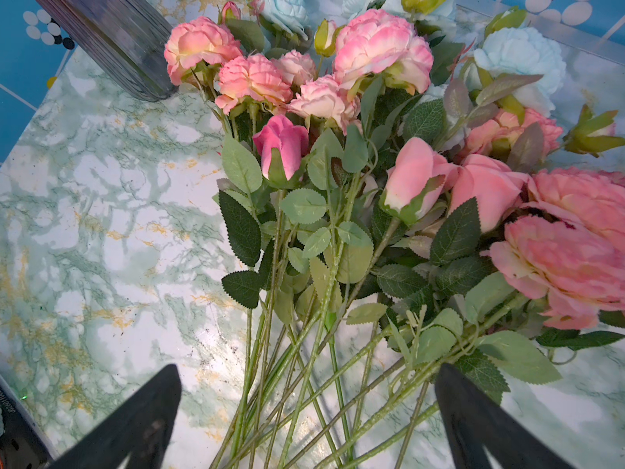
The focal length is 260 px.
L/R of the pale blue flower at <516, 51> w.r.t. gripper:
right
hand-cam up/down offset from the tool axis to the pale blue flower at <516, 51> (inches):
up: 4.4
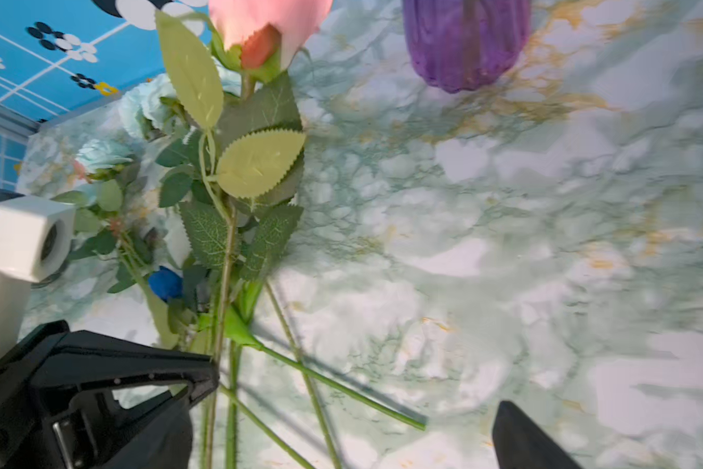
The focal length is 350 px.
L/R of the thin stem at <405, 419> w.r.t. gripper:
right
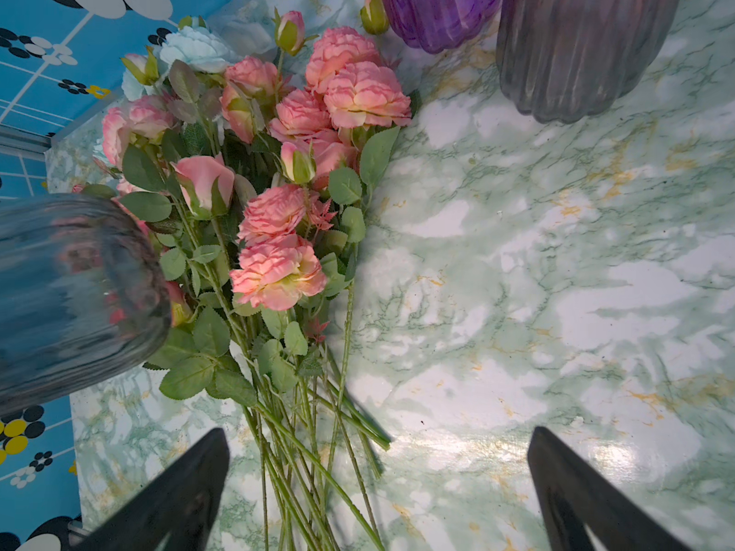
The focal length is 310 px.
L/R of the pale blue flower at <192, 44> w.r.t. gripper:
left
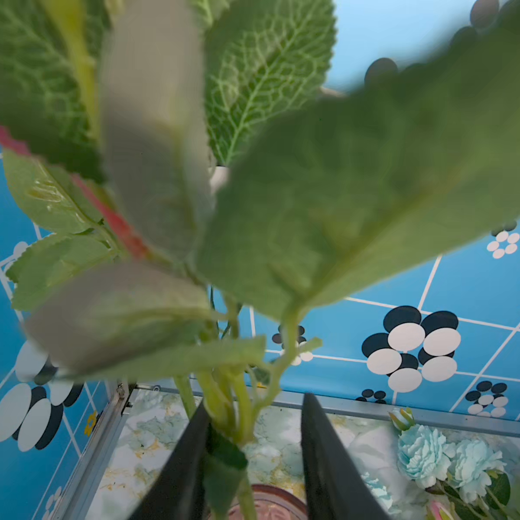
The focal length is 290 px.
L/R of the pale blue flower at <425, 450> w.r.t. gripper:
right
